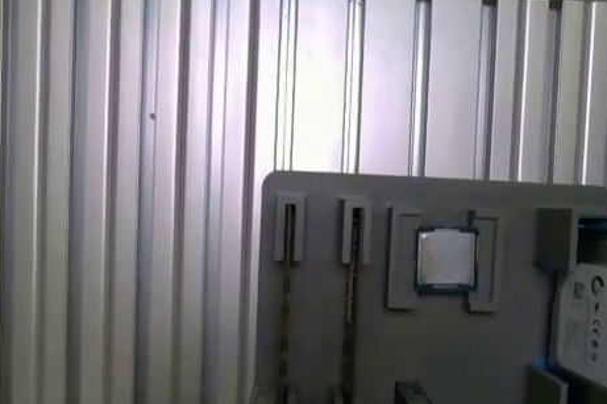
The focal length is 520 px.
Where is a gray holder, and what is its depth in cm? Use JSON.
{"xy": [472, 361], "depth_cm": 30.3}
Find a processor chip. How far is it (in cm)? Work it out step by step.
Location: (447, 258)
Edges: (446, 228), (446, 288)
Size in the image = 288 - 228 = 60 px
Real size: about 3.4 cm
Distance = focal length * real size / size in the image = 520 * 3.4 / 60 = 29.5 cm
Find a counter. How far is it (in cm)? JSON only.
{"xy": [77, 241], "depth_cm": 30.2}
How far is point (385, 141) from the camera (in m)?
0.304
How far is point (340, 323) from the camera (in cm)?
29.9
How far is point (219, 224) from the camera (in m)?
0.304
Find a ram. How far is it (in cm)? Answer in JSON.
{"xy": [349, 323], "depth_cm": 29.8}
